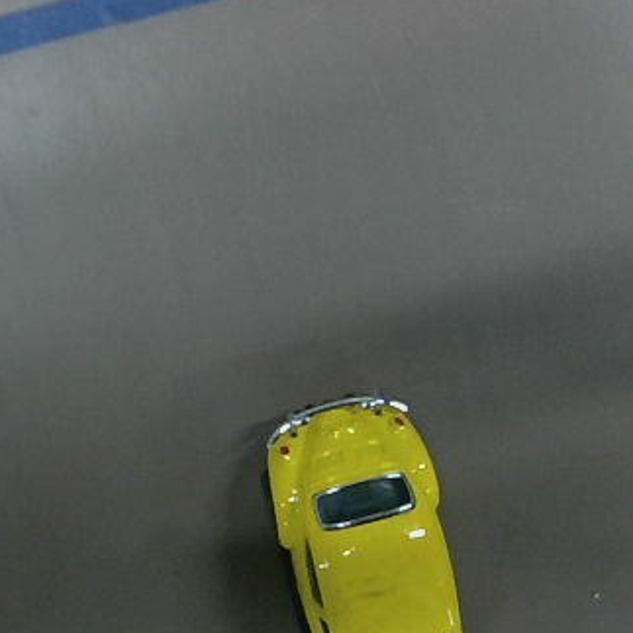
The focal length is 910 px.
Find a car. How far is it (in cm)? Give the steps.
Pixel: (353, 483)
Endpoints: (298, 595), (449, 561)
Size in the image = √((449 − 298)² + (595 − 561)²) = 155 px
Real size ≈ 4.3 cm
Distance from the camera = focal length × real size / size in the image = 910 × 4.3 / 155 = 25.2 cm
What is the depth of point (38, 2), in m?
0.248
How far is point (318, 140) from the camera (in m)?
0.258
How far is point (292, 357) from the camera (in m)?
0.267
